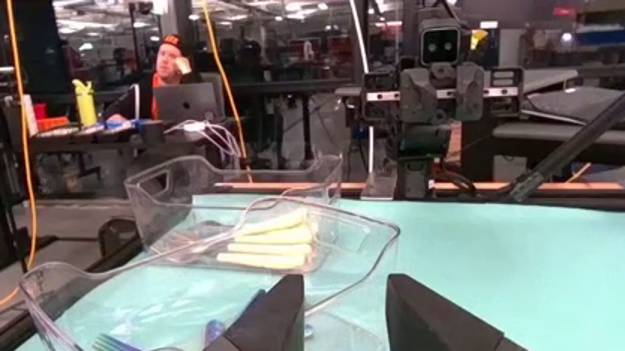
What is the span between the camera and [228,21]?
11.728ft

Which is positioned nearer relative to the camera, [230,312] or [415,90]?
[230,312]

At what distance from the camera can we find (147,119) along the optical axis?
262.8 cm

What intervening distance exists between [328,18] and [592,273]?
10.869 ft

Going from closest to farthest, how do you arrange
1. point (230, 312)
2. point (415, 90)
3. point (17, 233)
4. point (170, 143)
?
point (230, 312) → point (415, 90) → point (170, 143) → point (17, 233)

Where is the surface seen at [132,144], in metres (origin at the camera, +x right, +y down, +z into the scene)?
(-0.820, -0.138, 2.199)

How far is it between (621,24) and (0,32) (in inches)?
158.08

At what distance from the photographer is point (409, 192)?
2.506ft

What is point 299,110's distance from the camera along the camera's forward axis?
361.2 centimetres

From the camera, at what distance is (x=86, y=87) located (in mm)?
2661

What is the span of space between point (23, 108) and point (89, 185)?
1.731m

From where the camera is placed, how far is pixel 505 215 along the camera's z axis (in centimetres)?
70.1

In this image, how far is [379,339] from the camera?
1.400 feet

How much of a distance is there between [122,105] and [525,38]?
2182mm

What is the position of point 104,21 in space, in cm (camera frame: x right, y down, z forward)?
(-145.2, -106.6, 339.9)

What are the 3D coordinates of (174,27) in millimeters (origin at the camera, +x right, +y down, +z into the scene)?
(-917, -975, 3259)

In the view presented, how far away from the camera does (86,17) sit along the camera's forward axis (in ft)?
11.158

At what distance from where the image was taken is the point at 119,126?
232.9cm

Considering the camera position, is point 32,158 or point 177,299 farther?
point 32,158

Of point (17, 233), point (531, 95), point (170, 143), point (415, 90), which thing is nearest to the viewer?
point (415, 90)

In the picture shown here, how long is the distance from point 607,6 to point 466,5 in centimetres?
261.8

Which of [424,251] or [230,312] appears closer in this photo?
[230,312]

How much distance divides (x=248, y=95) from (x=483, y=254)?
314.8 cm
